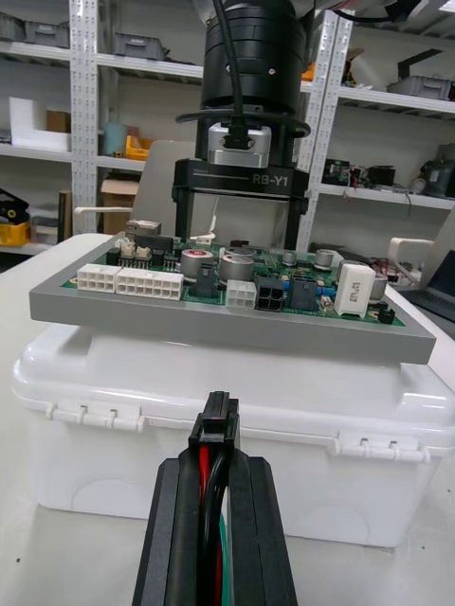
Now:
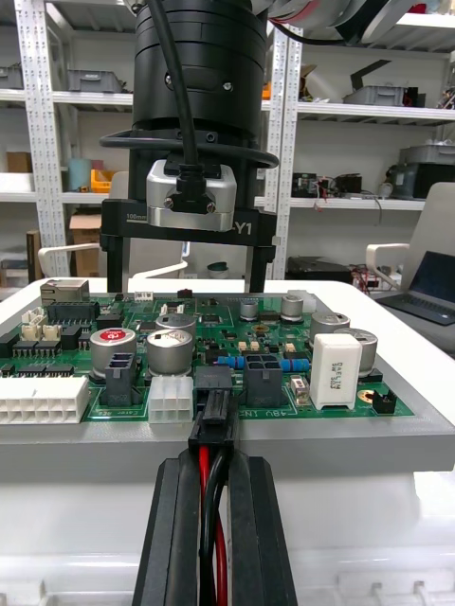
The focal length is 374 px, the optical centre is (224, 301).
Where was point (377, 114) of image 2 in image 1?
[420, 106]
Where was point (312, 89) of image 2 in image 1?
[356, 74]
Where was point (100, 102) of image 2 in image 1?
[143, 69]
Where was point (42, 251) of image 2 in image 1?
[78, 209]
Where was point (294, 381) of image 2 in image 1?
[323, 298]
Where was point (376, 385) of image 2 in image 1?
[382, 309]
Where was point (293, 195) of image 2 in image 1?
[323, 181]
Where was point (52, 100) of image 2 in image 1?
[96, 62]
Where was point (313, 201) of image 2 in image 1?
[343, 189]
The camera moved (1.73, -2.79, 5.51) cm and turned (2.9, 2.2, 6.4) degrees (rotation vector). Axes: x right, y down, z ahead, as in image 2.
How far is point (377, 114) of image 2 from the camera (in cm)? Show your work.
Match in image 1: (420, 106)
Lens distortion: small
Without the rotation = (420, 106) rotated by (-2.9, -2.2, -6.4) degrees = (377, 114)
Shift in x = 377 - 377 = 0 px, too small to triangulate
Depth ≈ 225.5 cm
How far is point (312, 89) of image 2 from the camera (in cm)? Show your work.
Match in image 1: (356, 74)
Lens distortion: small
Without the rotation = (356, 74) rotated by (-2.9, -2.2, -6.4) degrees = (313, 90)
Shift in x = 313 - 312 = 1 px, too small to triangulate
Depth ≈ 247.3 cm
